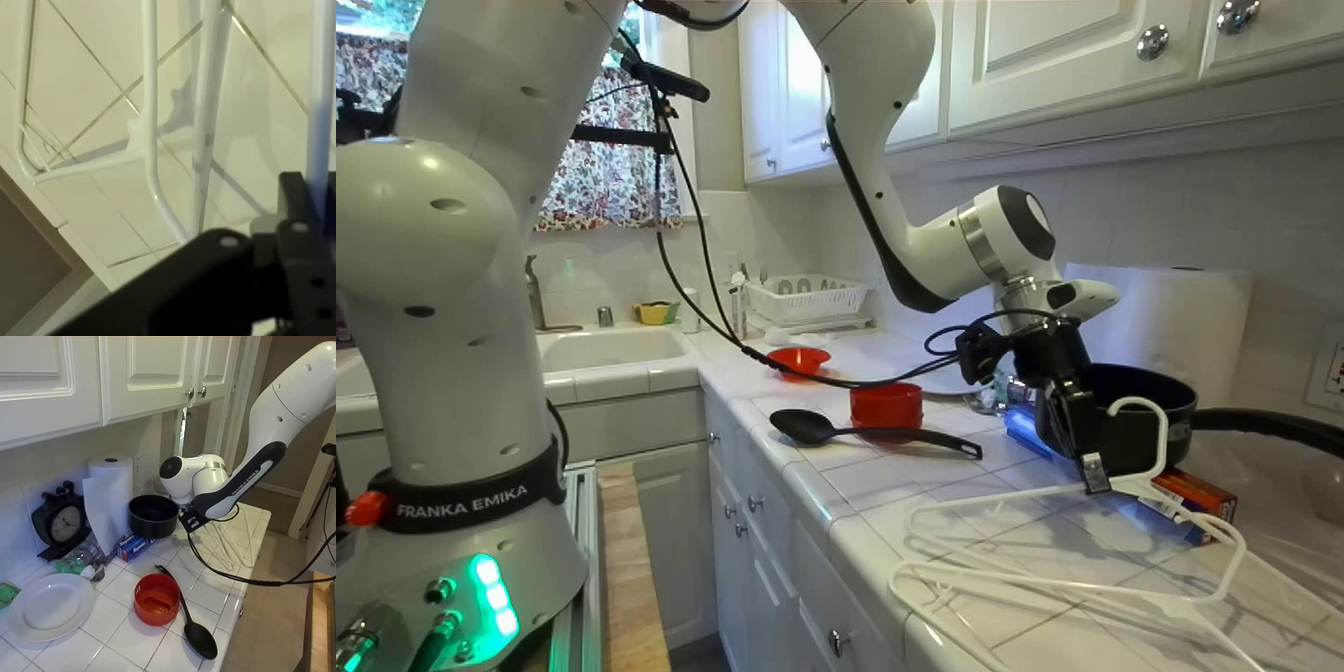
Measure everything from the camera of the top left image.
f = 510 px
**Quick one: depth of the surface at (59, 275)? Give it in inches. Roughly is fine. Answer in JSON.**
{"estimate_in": 125}

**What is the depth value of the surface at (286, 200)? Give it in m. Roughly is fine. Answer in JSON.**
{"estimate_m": 0.15}

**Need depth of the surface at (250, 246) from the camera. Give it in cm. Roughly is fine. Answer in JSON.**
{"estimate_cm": 12}

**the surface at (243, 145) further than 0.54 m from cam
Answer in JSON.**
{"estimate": false}

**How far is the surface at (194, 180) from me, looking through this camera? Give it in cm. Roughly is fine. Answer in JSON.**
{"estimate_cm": 34}

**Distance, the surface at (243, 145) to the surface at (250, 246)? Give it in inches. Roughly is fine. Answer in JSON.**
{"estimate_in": 7}

